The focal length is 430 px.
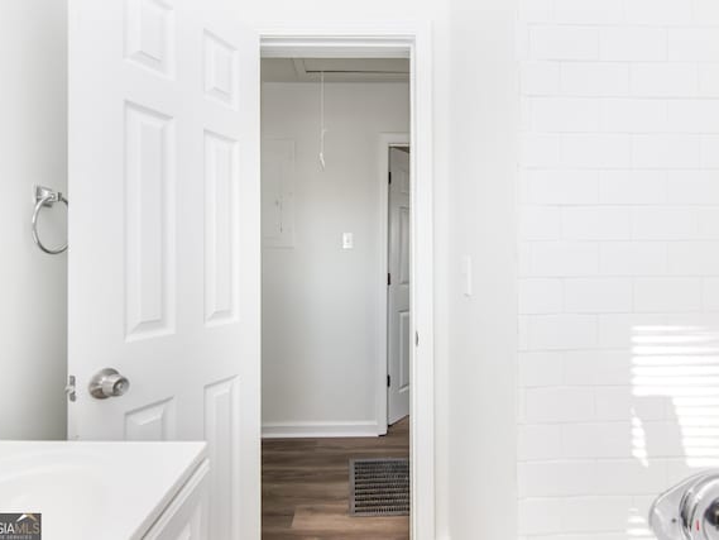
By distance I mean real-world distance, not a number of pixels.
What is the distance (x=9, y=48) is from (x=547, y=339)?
1.42m

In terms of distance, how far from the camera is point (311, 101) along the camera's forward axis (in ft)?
9.74

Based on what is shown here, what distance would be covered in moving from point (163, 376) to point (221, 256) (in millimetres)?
415

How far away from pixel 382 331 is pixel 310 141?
4.67ft

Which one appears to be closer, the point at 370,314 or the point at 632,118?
the point at 632,118

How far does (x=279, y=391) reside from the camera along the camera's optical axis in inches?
119

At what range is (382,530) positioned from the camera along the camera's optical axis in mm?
1901

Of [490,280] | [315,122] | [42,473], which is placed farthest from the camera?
[315,122]

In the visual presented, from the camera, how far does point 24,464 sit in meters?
0.83

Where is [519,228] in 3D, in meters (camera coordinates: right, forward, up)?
(0.33, 0.89, 0.09)

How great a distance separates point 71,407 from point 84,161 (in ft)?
1.97

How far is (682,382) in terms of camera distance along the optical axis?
2.92 feet

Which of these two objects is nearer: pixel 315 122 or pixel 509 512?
pixel 509 512

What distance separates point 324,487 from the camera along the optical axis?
2.28 metres

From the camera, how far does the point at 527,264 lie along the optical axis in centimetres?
89

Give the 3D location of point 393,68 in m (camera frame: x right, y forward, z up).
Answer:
(0.22, 2.72, 1.28)

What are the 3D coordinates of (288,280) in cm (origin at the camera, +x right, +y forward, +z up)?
(-49, 300, -7)

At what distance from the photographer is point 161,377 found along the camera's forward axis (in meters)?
1.23

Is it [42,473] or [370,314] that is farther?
[370,314]

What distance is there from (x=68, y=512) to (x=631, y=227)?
3.90ft

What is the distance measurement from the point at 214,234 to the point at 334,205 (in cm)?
165

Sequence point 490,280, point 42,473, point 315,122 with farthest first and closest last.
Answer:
point 315,122 > point 490,280 > point 42,473

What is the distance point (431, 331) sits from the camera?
1.63m
